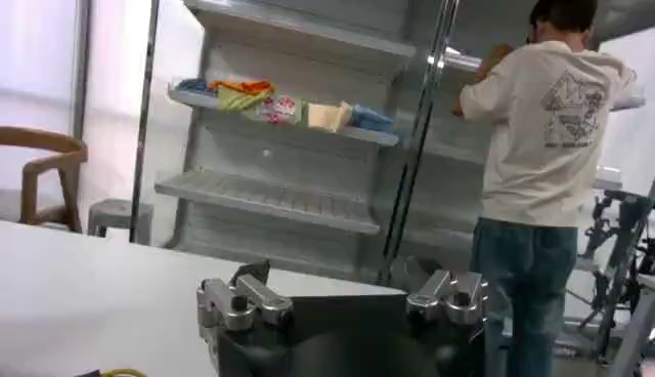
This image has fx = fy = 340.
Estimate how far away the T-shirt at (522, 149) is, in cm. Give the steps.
True size: about 59.0 cm
Endpoints: (495, 218), (565, 44)
Size in the image = sqrt((565 - 495)^2 + (218 - 44)^2) = 188 px
Depth = focal length * true size / size in the image = 340 * 59.0 / 188 = 106.7 cm
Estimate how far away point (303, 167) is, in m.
1.679
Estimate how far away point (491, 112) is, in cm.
115.4
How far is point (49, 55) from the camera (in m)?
1.786
